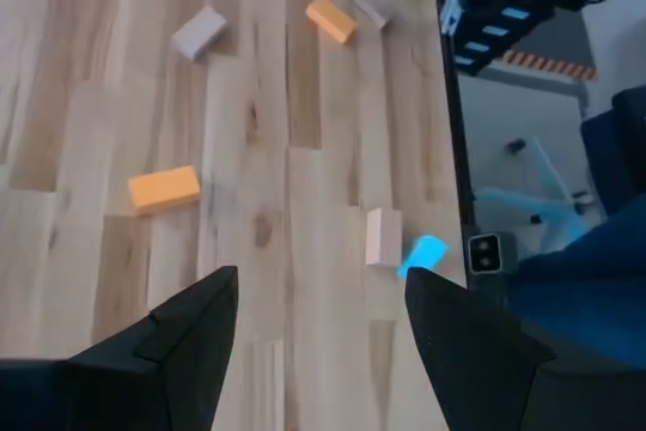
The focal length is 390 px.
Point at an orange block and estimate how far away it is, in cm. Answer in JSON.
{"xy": [166, 189], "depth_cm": 35.6}
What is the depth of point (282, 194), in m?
0.419
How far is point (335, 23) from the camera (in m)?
0.477
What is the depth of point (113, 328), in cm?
34.5
